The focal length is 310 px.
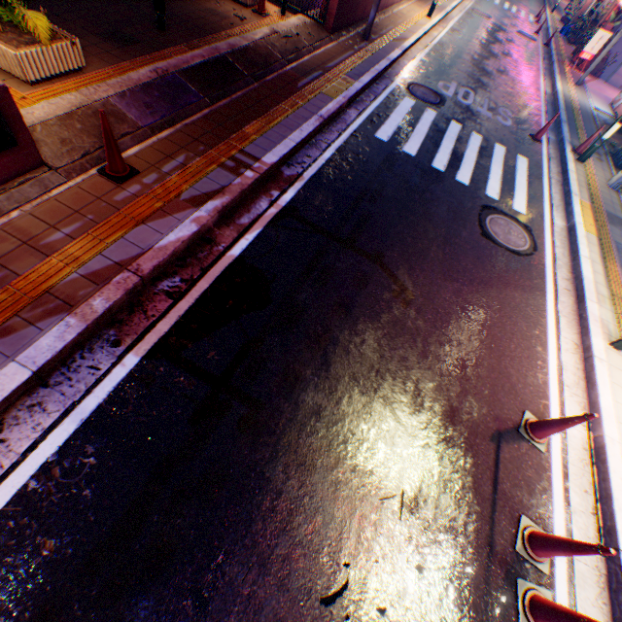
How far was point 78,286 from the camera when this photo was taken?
3447 mm

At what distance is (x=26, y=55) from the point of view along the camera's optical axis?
14.5 feet

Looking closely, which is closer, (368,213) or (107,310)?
(107,310)

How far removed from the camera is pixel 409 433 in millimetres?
3750

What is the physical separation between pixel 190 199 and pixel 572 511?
253 inches

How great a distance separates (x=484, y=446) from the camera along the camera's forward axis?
3.91 meters

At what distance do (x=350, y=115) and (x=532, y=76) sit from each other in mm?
13423

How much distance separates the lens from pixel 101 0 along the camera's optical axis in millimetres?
6801

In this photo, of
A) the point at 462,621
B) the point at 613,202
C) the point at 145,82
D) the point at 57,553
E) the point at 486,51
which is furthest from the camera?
the point at 486,51

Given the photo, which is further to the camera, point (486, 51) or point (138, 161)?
point (486, 51)

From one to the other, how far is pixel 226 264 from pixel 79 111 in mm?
3262

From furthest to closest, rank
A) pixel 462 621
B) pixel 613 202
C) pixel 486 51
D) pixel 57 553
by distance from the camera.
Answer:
1. pixel 486 51
2. pixel 613 202
3. pixel 462 621
4. pixel 57 553

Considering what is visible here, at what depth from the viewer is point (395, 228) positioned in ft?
19.1

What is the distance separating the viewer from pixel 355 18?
10.8 metres

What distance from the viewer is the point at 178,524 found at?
9.03 feet

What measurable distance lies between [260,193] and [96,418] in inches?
158

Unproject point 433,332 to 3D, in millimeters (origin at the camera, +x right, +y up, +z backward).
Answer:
(1858, -330, -4699)

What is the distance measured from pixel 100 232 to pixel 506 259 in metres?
6.95

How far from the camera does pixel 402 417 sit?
3.84 meters

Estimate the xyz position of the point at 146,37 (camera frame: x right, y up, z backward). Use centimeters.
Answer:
(-341, 566, -644)

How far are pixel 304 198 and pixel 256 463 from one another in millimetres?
4342

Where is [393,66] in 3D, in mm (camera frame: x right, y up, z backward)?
(2764, 8228, -10469)

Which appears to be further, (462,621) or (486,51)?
(486,51)
